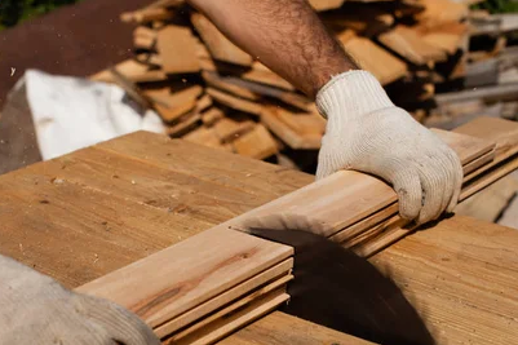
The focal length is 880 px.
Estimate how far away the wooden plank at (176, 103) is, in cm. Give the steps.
Endpoints: (144, 96), (203, 91)
Physical size ≈ 33.1 cm
Size in the image = √((203 - 144)² + (96 - 91)²) = 59 px
Distance from the camera = focal length · physical size / size in the image = 880 · 33.1 / 59 = 493.7 cm
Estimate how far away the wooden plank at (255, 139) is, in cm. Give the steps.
Endpoints: (235, 153), (267, 129)
Physical size ≈ 21.8 cm
Size in the image = √((267 - 235)² + (153 - 129)²) = 40 px
Distance from the camera = focal length · physical size / size in the image = 880 · 21.8 / 40 = 479.6 cm
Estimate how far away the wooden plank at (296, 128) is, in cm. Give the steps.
Endpoints: (259, 118), (323, 132)
Physical size ≈ 34.7 cm
Size in the image = √((323 - 259)² + (132 - 118)²) = 66 px
Distance from the camera = focal length · physical size / size in the image = 880 · 34.7 / 66 = 462.7 cm
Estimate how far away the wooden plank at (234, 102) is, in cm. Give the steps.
Endpoints: (206, 92), (262, 112)
Physical size ≈ 32.6 cm
Size in the image = √((262 - 206)² + (112 - 92)²) = 59 px
Distance from the camera = focal length · physical size / size in the image = 880 · 32.6 / 59 = 486.2 cm
